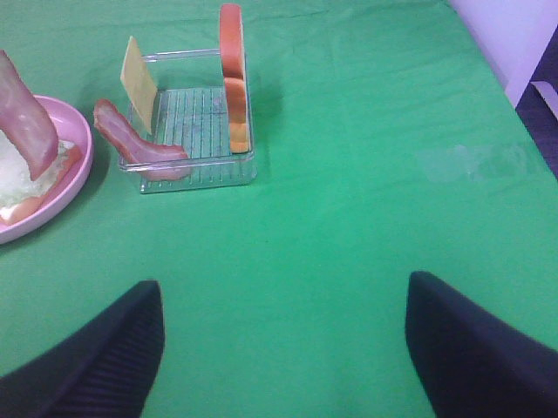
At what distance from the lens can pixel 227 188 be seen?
1.502ft

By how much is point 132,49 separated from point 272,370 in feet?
1.229

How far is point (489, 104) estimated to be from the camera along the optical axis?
531 millimetres

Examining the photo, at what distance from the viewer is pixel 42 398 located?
6.6 centimetres

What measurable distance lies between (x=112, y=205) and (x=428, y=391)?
1.310 feet

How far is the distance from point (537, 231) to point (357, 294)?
0.185 m

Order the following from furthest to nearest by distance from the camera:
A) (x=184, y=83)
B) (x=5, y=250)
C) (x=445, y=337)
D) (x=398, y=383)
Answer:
(x=184, y=83) > (x=5, y=250) > (x=398, y=383) > (x=445, y=337)

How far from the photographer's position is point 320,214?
433 mm

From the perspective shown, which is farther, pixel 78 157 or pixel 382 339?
pixel 78 157

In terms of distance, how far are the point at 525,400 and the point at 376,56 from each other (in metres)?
0.585

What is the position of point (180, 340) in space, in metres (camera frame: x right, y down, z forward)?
(-0.081, 0.120, 0.357)

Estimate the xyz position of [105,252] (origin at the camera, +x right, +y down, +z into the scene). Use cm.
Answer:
(-16.4, 5.5, 41.2)

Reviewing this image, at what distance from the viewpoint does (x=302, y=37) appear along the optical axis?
637mm

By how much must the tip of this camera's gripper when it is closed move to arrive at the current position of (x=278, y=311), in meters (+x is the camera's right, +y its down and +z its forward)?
(-0.001, 0.069, 0.250)

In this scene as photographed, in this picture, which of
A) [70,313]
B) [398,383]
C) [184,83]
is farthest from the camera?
[184,83]

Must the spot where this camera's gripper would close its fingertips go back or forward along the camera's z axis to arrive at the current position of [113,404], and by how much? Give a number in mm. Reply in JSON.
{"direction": "back", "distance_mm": 33}

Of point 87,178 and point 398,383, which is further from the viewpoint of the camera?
point 87,178

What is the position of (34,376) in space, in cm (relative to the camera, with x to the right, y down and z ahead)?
(-4.1, 3.1, 7.4)

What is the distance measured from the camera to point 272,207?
1.445 ft

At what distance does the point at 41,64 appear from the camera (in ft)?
1.994

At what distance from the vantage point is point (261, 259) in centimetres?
40.2

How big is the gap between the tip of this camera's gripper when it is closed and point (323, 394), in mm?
242

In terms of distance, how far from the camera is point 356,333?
1.168ft

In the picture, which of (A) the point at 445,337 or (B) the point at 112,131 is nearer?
(A) the point at 445,337

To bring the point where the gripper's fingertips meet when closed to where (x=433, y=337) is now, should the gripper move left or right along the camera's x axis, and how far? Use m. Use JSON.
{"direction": "right", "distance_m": 0.036}

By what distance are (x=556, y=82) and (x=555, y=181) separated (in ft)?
4.254

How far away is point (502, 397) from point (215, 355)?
0.303 m
